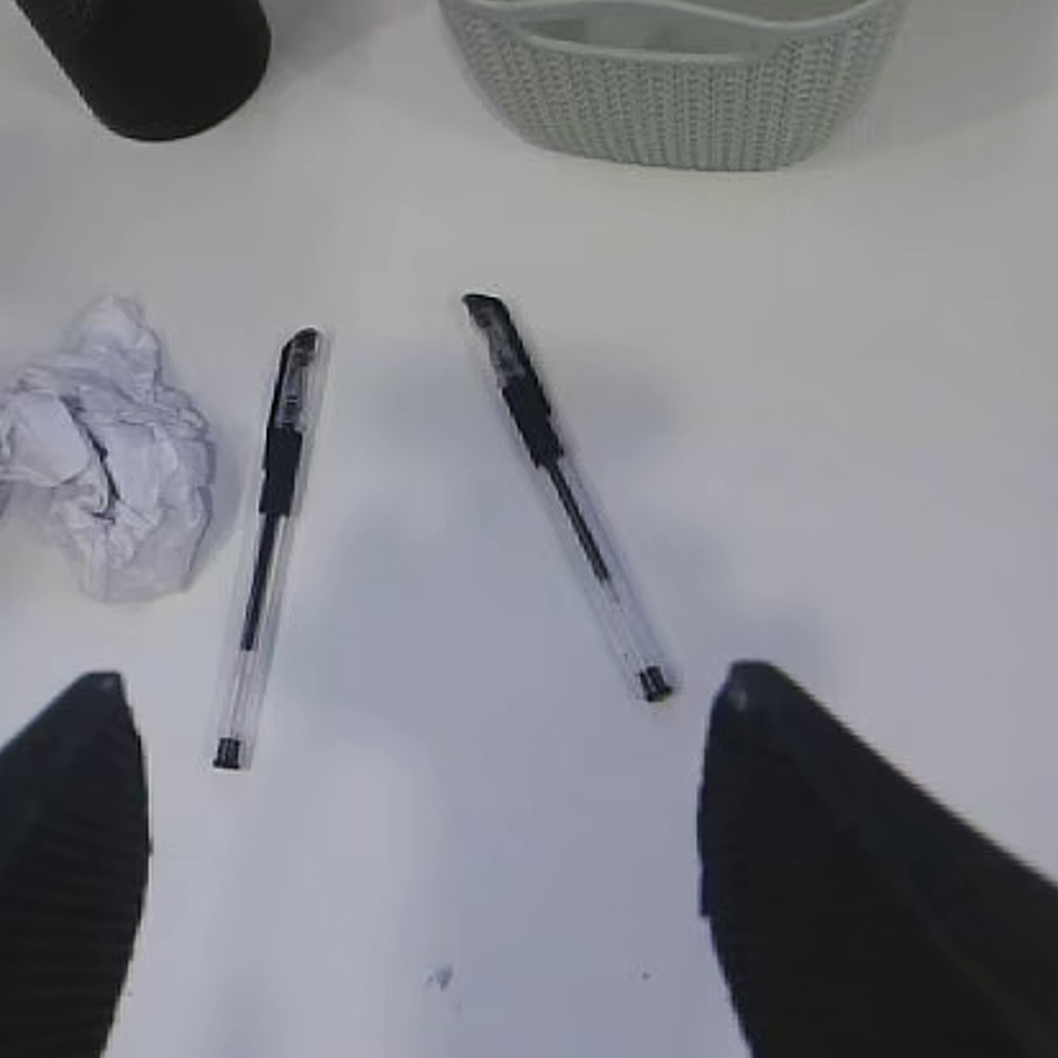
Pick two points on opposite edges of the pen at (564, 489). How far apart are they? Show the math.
Physical size: about 14.8 cm
Edge pixels: (479, 296), (658, 701)
Size in the image = sqrt((658 - 479)^2 + (701 - 296)^2) = 443 px
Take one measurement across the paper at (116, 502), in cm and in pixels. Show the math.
Physical size: about 9.3 cm
Edge pixels: (25, 369), (175, 589)
Size in the image = sqrt((175 - 25)^2 + (589 - 369)^2) = 266 px
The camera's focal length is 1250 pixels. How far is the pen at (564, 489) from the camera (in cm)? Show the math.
Distance from the camera = focal length * physical size / size in the image = 1250 * 14.8 / 443 = 41.8 cm
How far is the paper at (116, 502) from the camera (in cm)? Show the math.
Distance from the camera = focal length * physical size / size in the image = 1250 * 9.3 / 266 = 43.7 cm
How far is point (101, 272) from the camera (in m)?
0.48
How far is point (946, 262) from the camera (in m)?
0.41
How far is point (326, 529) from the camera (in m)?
0.42
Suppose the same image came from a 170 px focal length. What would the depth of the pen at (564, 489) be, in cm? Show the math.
Distance from the camera = focal length * physical size / size in the image = 170 * 14.8 / 443 = 5.7 cm
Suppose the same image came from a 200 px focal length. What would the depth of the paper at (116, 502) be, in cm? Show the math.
Distance from the camera = focal length * physical size / size in the image = 200 * 9.3 / 266 = 7.0 cm
